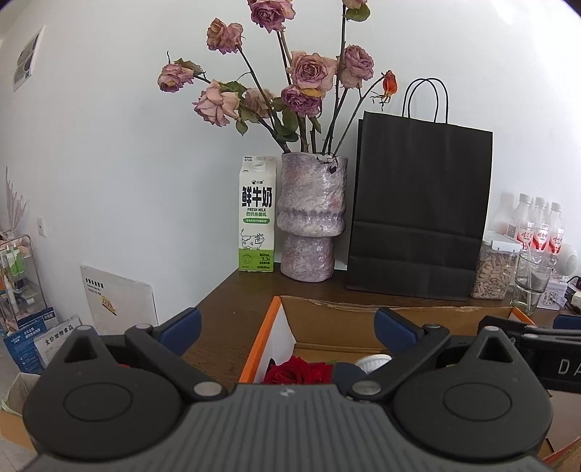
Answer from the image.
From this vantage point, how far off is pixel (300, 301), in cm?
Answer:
30.7
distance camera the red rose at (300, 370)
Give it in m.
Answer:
0.177
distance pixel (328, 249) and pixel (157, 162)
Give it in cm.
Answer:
51.6
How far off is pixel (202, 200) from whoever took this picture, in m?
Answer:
0.661
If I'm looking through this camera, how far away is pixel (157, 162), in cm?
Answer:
66.5
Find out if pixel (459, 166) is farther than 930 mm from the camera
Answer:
No.
